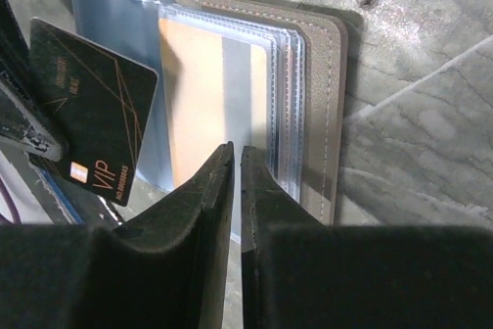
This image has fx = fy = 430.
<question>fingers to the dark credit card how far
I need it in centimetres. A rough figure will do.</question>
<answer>7 cm.</answer>
